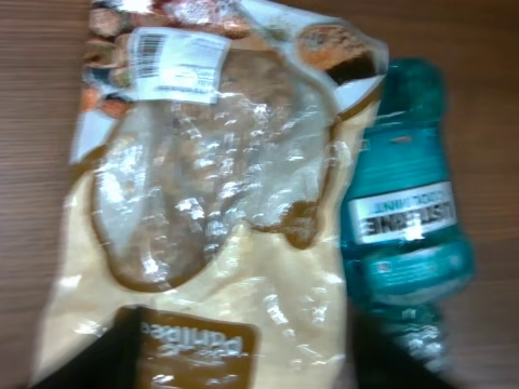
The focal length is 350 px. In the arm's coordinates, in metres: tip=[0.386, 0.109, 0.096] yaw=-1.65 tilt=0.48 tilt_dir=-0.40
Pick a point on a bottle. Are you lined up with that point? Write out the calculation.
Bottle: pixel (407, 252)
Where the gripper would land: (216, 260)
Offset right in the picture ≈ 0.095 m
Offset up in the picture ≈ 0.008 m
Picture right, in the arm's axes = (cos(yaw), sin(yaw)) = (cos(-1.65), sin(-1.65)) = (-0.079, -0.997)
Picture up, in the arm's axes = (-sin(yaw), cos(yaw)) = (0.997, -0.079)
Move = offset right · picture right + offset up · picture up = 0.095 · (-0.079, -0.997) + 0.008 · (0.997, -0.079) = (0.000, -0.095) m
New position = tip + move = (0.386, 0.109) + (0.000, -0.095) = (0.386, 0.014) m
Distance to move = √(0.000² + (-0.095)²) = 0.095 m
Lined up (within 0.02 m)? 0.095 ≥ 0.02, so no
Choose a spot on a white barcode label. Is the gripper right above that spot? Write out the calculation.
White barcode label: pixel (178, 55)
Where the gripper would land: (216, 260)
Offset right in the picture ≈ -0.022 m
Offset up in the picture ≈ 0.110 m
Picture right, in the arm's axes = (cos(yaw), sin(yaw)) = (cos(-1.65), sin(-1.65)) = (-0.079, -0.997)
Picture up, in the arm's axes = (-sin(yaw), cos(yaw)) = (0.997, -0.079)
Move = offset right · picture right + offset up · picture up = -0.022 · (-0.079, -0.997) + 0.110 · (0.997, -0.079) = (0.111, 0.013) m
New position = tip + move = (0.386, 0.109) + (0.111, 0.013) = (0.497, 0.122) m
Distance to move = √(0.111² + 0.013²) = 0.112 m
Lined up (within 0.02 m)? 0.112 ≥ 0.02, so no
